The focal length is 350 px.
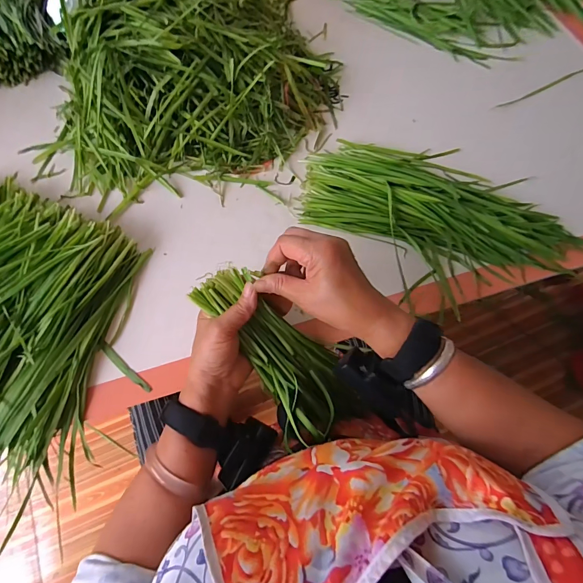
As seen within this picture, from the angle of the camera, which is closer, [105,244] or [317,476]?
[317,476]

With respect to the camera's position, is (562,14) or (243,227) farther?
(562,14)

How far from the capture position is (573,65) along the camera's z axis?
601 mm

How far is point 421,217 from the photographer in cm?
45.9

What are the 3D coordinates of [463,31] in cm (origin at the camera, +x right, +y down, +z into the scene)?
(28.7, -43.8, 62.3)

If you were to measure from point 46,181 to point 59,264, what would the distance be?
0.582ft

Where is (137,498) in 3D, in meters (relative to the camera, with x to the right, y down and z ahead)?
(-0.136, 0.183, 0.301)

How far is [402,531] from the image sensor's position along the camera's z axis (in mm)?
202

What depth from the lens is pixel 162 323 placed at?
41.5 centimetres

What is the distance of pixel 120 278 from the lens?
41.7 cm

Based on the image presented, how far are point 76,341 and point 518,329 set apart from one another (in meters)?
1.232

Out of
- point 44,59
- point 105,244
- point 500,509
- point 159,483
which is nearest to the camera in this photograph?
point 500,509

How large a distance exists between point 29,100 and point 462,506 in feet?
2.491

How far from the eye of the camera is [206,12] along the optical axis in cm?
47.3

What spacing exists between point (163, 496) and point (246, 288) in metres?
0.201

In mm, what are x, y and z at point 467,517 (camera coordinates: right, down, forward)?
(103, 134, 219)

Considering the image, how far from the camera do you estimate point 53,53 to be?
21.72 inches

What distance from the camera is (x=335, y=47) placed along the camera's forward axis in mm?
608

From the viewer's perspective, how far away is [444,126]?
21.71 inches

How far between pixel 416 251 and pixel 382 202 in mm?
75

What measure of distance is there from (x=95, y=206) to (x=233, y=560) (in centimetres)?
44.2

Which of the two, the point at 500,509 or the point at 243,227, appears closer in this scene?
the point at 500,509

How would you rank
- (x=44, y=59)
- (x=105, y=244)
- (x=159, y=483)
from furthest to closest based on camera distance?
(x=44, y=59), (x=105, y=244), (x=159, y=483)
